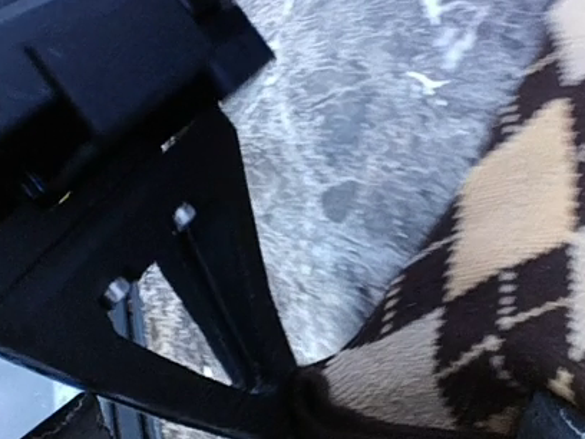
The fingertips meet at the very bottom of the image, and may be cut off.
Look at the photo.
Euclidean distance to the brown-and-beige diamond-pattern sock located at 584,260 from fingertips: 0.067 meters
